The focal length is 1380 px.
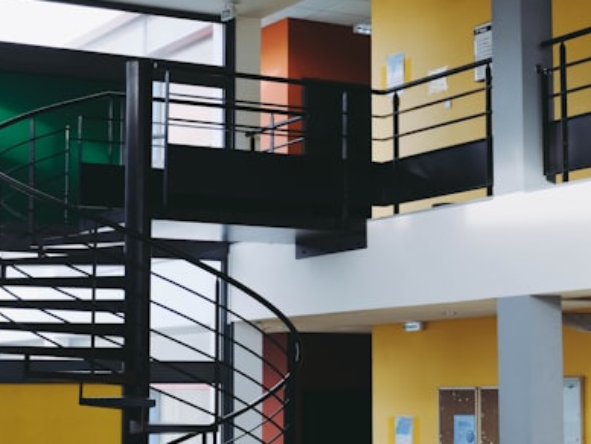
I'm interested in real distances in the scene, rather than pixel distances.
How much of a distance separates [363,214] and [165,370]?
2.92m

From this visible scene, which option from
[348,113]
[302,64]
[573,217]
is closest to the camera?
[573,217]

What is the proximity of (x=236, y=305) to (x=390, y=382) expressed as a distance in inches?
69.8

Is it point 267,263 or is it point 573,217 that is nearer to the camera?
point 573,217

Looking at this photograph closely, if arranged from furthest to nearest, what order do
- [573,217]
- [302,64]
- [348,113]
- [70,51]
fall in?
[302,64] > [70,51] > [348,113] > [573,217]

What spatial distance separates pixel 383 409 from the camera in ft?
42.1

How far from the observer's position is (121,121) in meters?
11.5

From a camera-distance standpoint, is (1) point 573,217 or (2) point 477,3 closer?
(1) point 573,217

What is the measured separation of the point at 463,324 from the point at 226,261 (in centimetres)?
213

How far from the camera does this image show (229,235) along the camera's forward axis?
10.6 metres

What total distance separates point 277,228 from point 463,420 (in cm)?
287

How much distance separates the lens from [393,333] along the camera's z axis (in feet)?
41.9

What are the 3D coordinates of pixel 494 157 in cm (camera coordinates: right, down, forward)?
(132, -43, 910)

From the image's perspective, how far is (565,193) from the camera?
8272 mm

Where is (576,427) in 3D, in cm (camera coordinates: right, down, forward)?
(217, 159, 1057)

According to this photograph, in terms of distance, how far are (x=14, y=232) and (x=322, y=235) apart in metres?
2.46

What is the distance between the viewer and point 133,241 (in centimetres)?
905

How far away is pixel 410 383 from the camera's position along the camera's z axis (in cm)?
1249

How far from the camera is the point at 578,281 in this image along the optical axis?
26.7 ft

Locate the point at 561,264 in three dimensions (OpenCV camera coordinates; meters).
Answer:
(1.62, 0.26, 8.31)

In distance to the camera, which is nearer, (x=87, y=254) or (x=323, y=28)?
(x=87, y=254)

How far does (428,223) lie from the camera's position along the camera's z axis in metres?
9.45

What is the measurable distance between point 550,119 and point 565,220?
3.10ft
